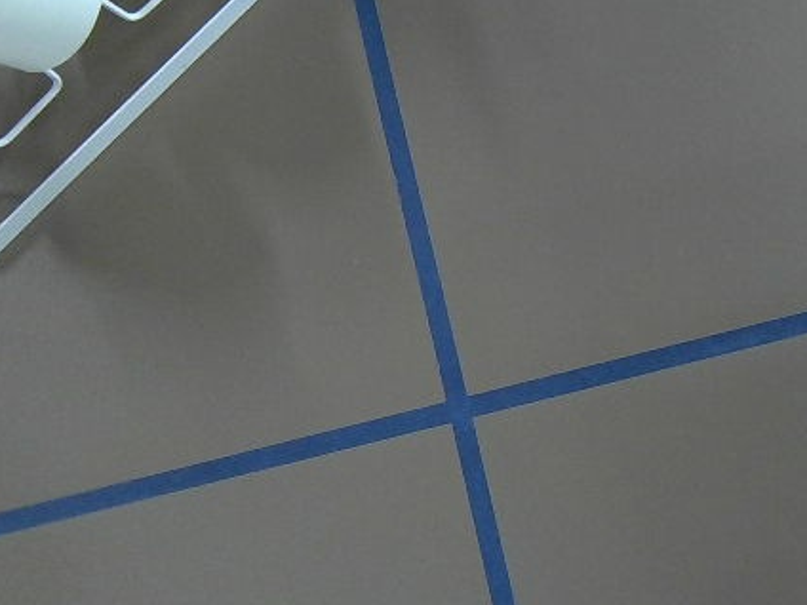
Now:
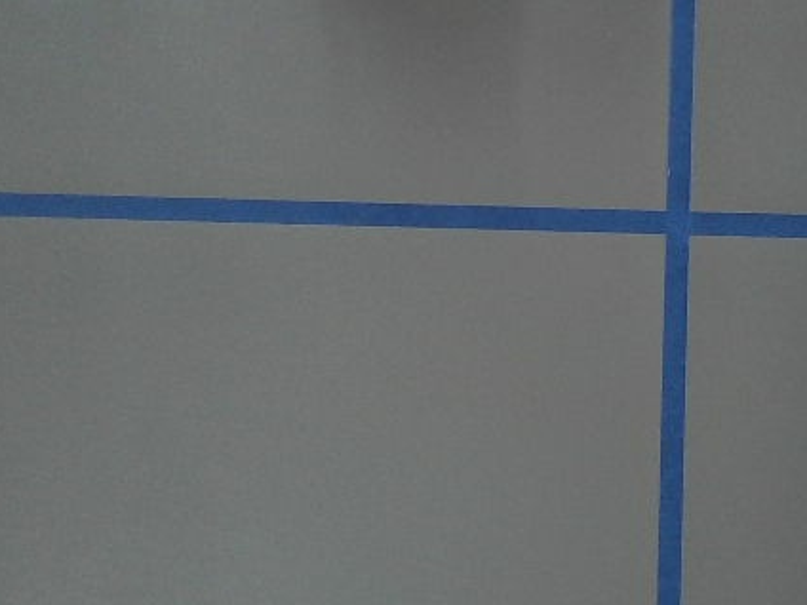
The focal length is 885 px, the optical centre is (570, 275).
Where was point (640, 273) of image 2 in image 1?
[437, 464]
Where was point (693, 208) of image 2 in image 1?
[469, 392]
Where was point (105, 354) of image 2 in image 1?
out of view
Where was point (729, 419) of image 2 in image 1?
[553, 576]
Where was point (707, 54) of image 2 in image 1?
[446, 253]
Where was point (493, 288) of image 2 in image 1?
[309, 514]
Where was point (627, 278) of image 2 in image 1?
[427, 472]
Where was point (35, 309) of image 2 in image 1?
out of view
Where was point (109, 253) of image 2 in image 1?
out of view
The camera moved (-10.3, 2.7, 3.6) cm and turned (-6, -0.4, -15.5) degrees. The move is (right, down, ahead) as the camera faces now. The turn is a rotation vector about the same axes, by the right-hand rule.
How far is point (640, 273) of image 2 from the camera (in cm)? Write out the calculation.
Same point in image 1: (437, 464)
Lens distortion: small
Without the rotation = (437, 464) rotated by (6, 0.4, 15.5) degrees = (413, 329)
Parallax in x = 413 − 640 = -227 px
Pixels from centre = 413 − 570 = -157 px
Depth = (focal length × move right − pixels from centre × move ahead) / parallax = (885 × (-10.3) − (-157) × 3.6) / (-227) = (-9115.5 − (-565.2)) / (-227) = -8550.3 / (-227) = 37.7 cm
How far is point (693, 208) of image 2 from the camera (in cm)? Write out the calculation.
Same point in image 1: (469, 392)
Lens distortion: small
Without the rotation = (469, 392) rotated by (6, 0.4, 15.5) degrees = (461, 270)
Parallax in x = 461 − 693 = -232 px
Pixels from centre = 461 − 570 = -109 px
Depth = (focal length × move right − pixels from centre × move ahead) / parallax = (885 × (-10.3) − (-109) × 3.6) / (-232) = (-9115.5 − (-392.4)) / (-232) = -8723.1 / (-232) = 37.6 cm
